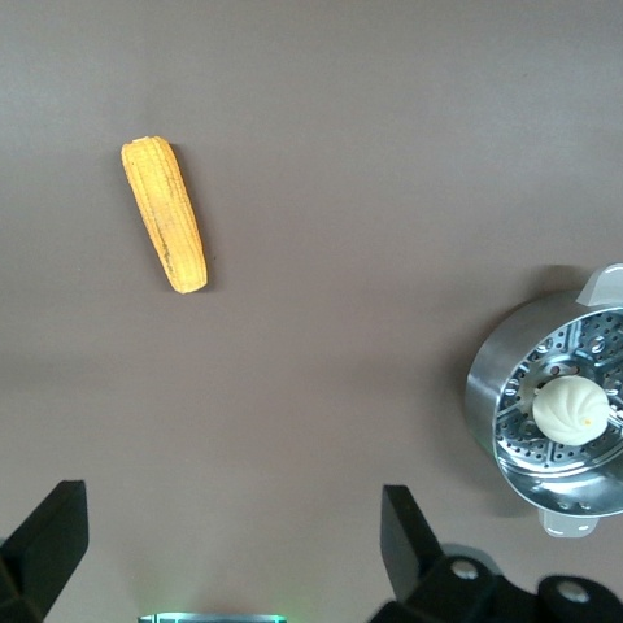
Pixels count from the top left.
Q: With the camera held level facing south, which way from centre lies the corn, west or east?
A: east
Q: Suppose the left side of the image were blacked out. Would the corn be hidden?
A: yes
